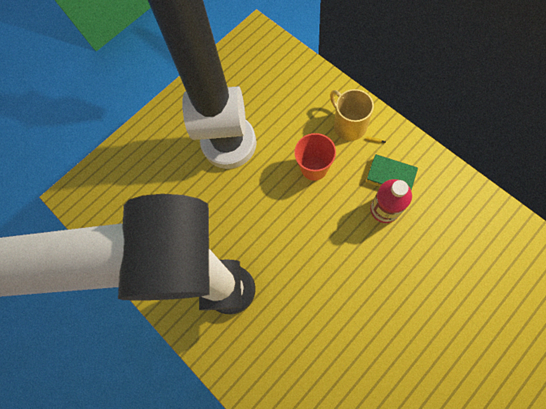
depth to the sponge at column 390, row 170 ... 83.9 centimeters
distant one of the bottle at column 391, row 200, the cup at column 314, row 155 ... the cup
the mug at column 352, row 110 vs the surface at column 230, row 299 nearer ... the surface at column 230, row 299
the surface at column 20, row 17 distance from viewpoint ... 226.6 centimeters
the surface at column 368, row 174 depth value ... 84.2 centimeters
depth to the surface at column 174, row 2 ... 52.3 centimeters
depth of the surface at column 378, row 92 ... 141.8 centimeters
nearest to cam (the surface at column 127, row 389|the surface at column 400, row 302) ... the surface at column 400, row 302
